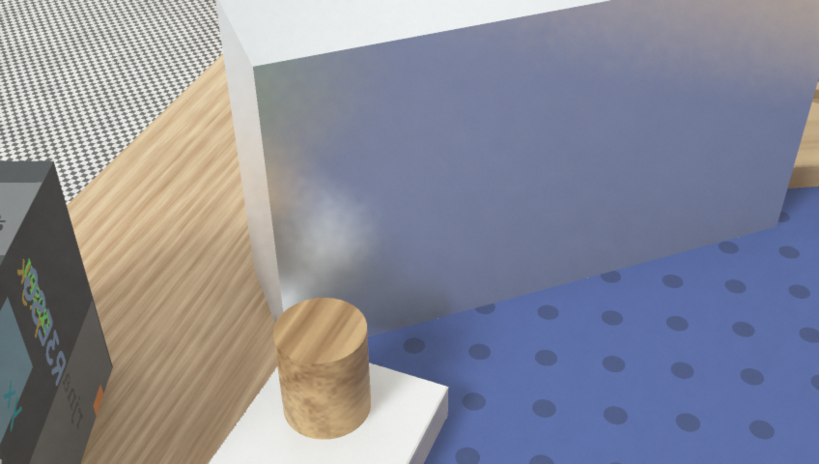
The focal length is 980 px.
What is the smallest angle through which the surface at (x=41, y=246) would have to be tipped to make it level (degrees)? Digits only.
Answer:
90
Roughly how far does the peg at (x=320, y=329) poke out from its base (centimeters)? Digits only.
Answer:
2.8
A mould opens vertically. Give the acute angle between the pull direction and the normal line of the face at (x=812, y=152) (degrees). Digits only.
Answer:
0
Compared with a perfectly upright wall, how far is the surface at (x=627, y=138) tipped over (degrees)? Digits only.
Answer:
0
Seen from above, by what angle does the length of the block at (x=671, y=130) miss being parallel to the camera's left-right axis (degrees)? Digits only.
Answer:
21
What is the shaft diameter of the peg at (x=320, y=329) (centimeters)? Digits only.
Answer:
2.3
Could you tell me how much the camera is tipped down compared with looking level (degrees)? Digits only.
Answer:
39
